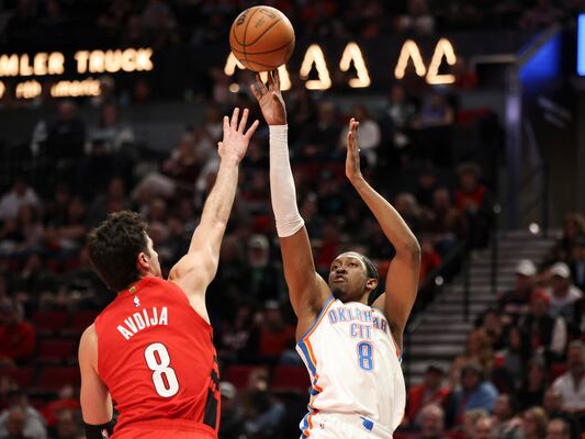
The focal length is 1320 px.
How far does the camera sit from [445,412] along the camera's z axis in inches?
502

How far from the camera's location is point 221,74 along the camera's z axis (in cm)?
2146

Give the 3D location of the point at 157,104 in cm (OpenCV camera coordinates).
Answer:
(-232, -197, 2265)

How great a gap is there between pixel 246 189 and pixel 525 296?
17.3 feet

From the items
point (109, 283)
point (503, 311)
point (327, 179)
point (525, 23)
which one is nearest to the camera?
point (109, 283)

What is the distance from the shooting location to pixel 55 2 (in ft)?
83.0

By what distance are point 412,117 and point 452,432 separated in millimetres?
7254

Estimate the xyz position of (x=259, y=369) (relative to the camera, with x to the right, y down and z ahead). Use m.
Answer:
(-0.35, 1.58, 13.89)

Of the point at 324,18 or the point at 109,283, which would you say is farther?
the point at 324,18

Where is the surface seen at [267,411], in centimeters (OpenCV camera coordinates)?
(-25, 193, 1324)

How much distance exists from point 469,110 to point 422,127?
1.76 metres

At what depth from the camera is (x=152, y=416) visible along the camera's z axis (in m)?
5.46

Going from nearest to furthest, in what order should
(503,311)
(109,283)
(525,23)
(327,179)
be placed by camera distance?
1. (109,283)
2. (503,311)
3. (327,179)
4. (525,23)

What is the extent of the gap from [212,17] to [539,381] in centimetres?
1276

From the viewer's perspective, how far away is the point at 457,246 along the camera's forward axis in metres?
16.0

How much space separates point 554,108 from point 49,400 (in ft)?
33.0

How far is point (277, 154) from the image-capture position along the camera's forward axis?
661 centimetres

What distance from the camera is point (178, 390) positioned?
548 cm

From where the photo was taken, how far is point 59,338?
16.4m

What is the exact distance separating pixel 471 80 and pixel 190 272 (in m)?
14.9

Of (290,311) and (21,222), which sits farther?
(21,222)

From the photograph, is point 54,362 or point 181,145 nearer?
point 54,362

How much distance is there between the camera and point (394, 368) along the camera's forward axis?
6.52m
